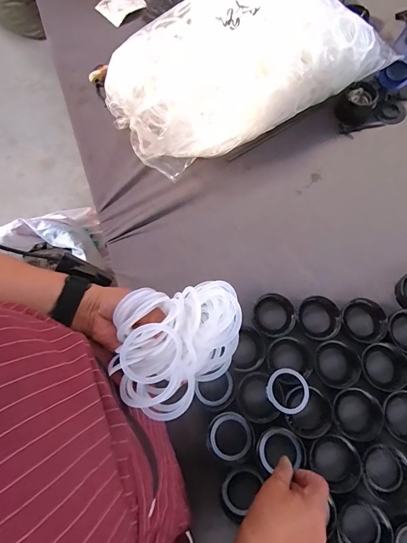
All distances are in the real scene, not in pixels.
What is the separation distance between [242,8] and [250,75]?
0.365 feet

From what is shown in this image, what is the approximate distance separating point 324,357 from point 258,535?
25.9 cm

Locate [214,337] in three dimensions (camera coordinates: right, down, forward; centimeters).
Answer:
(1.1, 6.3, 33.4)

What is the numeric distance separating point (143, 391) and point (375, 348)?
377 millimetres

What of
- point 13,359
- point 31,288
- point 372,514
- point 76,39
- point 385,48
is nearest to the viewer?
point 13,359

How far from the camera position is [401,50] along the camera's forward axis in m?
0.636

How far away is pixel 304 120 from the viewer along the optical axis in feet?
2.178

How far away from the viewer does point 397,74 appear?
635 mm

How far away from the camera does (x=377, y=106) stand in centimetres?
65.4

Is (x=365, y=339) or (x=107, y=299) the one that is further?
(x=365, y=339)

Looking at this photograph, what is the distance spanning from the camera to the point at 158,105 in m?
0.613

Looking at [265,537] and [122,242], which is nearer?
[265,537]

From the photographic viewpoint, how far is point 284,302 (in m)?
0.557

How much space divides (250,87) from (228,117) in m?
0.061

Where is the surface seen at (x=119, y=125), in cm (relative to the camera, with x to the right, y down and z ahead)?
(-16.9, -29.5, 64.8)

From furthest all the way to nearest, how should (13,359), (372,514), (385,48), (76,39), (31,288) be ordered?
(76,39) > (385,48) > (372,514) > (31,288) > (13,359)

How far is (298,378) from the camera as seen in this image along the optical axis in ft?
1.689

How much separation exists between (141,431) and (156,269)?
1.023 ft

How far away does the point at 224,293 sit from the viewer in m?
0.344

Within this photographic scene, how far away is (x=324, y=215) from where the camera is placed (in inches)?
24.58

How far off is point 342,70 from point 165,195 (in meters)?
0.390

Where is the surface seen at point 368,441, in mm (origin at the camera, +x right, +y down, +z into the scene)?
(234, 240, 499)

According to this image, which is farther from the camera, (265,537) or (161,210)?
(161,210)
